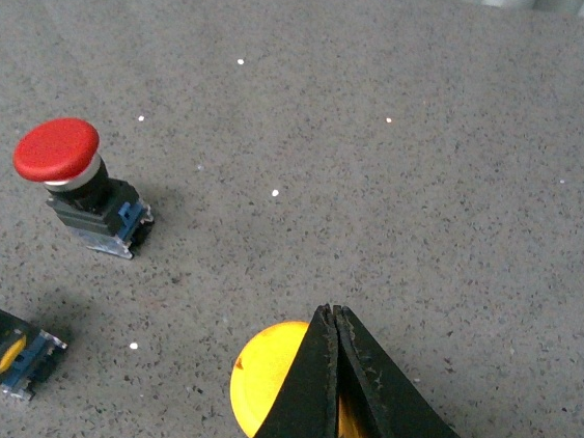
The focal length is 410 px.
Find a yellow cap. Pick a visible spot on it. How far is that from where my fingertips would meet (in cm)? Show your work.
Where the fingertips would meet: pixel (317, 318), depth ≈ 10.0 cm
Yellow cap: pixel (265, 378), depth ≈ 12.2 cm
Ahead = object depth − fingertip depth = 12.2 − 10.0 = 2.2 cm
Right of the fingertips ≈ -1.4 cm
Down from the fingertips ≈ 2.3 cm
Distance = √(ahead² + right² + down²) = √(2.2² + (-1.4)² + 2.3²) = 3.5 cm
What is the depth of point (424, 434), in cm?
6.1
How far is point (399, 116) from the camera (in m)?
0.29
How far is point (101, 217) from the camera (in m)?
0.21
